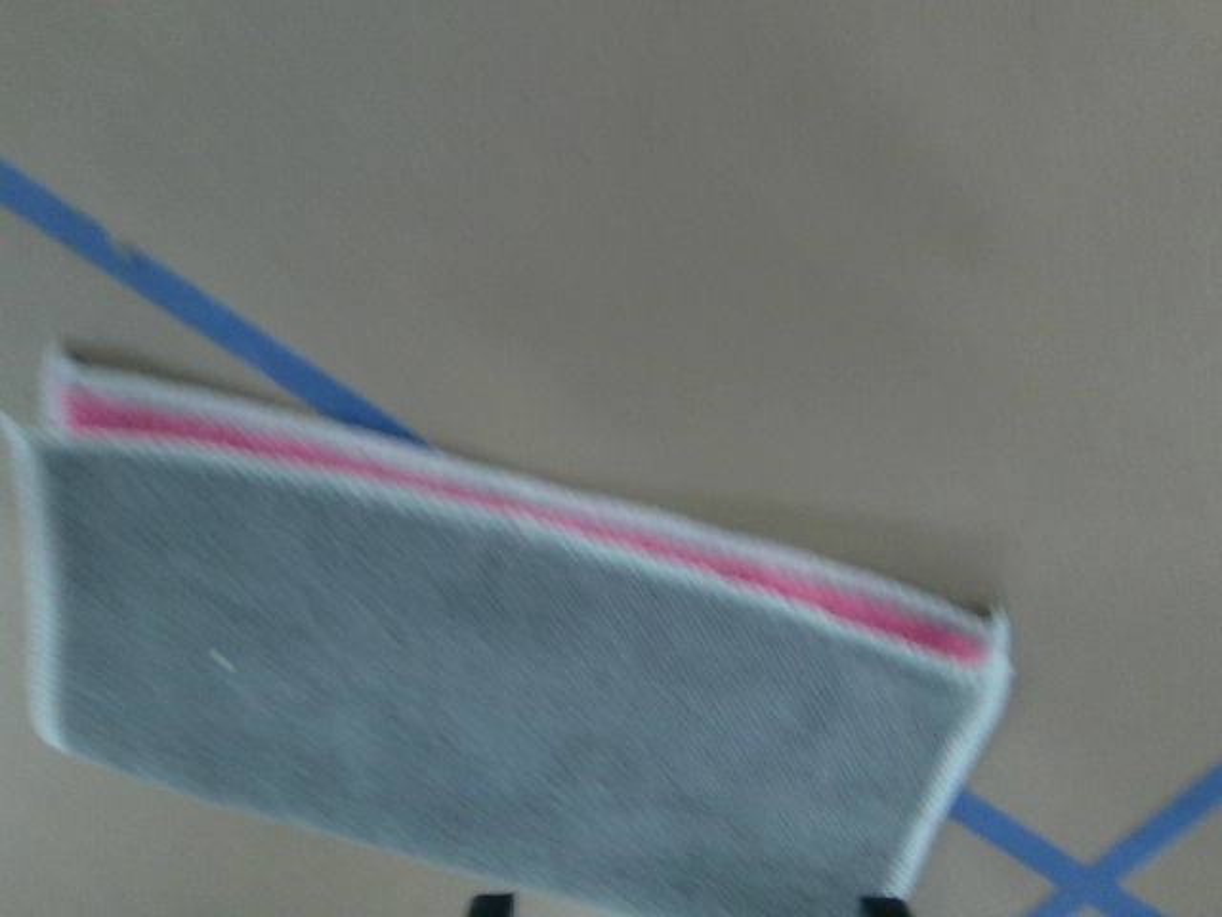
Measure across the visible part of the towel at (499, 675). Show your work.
Actual size ≈ 25.5 cm
Endpoints: (26, 545), (954, 800)
Size in pixels = √((954 - 26)² + (800 - 545)²) = 962 px
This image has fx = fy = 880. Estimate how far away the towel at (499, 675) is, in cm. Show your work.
Distance = focal length · actual size / size in pixels = 880 · 25.5 / 962 = 23.3 cm
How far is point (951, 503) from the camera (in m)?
0.200
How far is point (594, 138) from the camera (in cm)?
18.0
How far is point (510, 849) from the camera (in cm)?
25.0
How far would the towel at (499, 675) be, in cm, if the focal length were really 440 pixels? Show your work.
Distance = focal length · actual size / size in pixels = 440 · 25.5 / 962 = 11.7 cm
